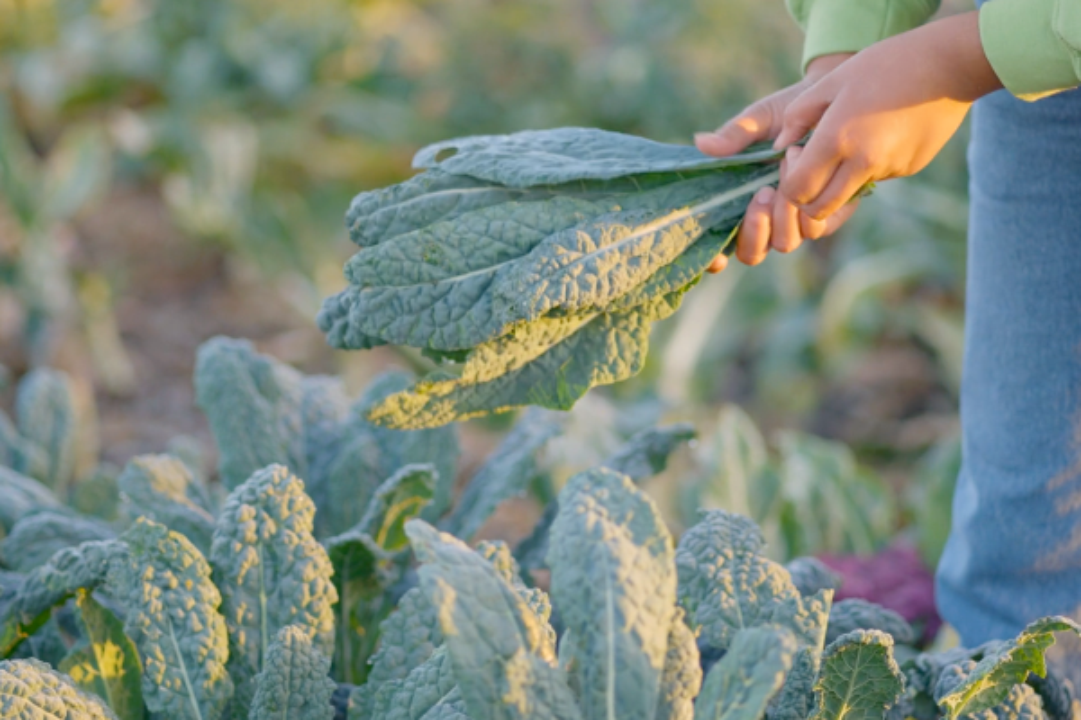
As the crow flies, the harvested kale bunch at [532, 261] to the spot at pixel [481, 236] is 4.7 cm.
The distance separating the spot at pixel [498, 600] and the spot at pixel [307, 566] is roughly 20.3 cm.
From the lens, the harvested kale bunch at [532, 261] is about 107.0 cm away.
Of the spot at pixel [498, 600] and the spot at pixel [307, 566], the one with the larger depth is the spot at pixel [307, 566].
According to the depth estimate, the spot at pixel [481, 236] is 109.9 cm from the camera.
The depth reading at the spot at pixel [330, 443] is 138.6 cm.
